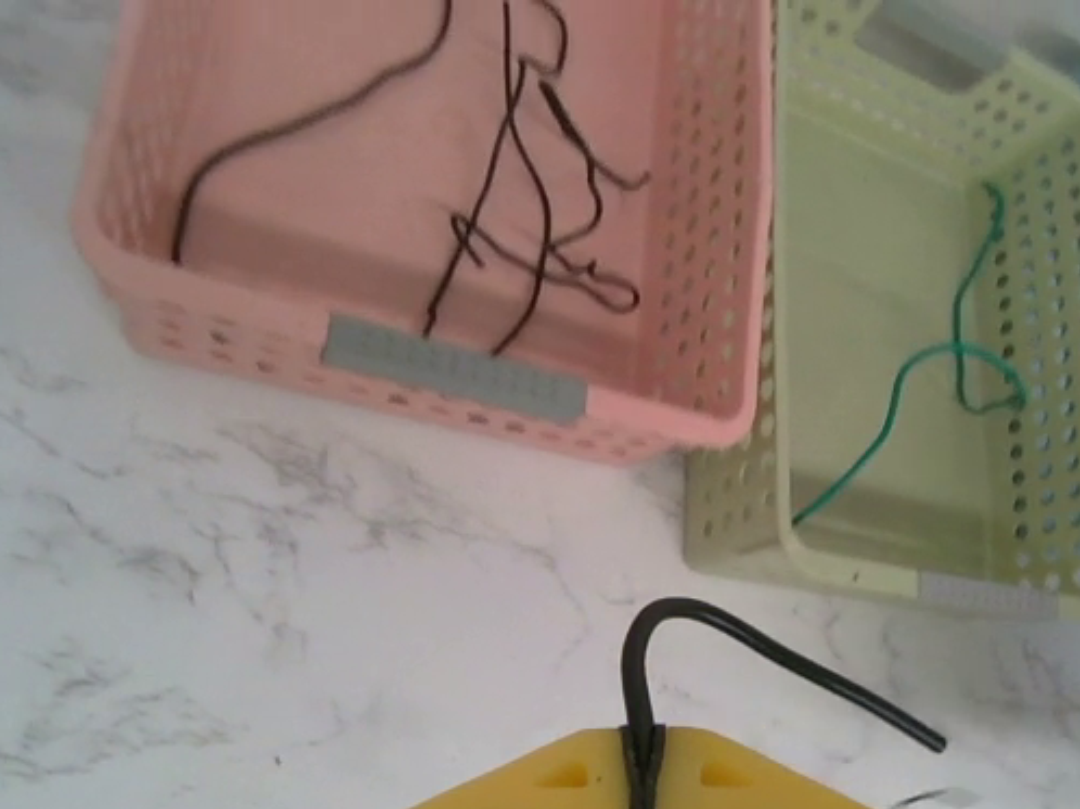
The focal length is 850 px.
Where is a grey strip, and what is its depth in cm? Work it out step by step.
Position in the image: (367, 348)
Edges: (328, 338), (584, 405)
Span in pixels = √((584 − 328)² + (405 − 338)²) = 265 px
Actual span ≈ 7.8 cm
Distance = focal length × actual span / span in pixels = 850 × 7.8 / 265 = 25.0 cm
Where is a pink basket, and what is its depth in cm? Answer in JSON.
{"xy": [319, 237], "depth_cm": 32.1}
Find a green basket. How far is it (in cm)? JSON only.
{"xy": [1003, 510], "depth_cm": 45.6}
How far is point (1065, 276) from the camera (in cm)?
44.6
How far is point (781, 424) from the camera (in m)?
0.304
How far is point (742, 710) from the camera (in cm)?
36.8
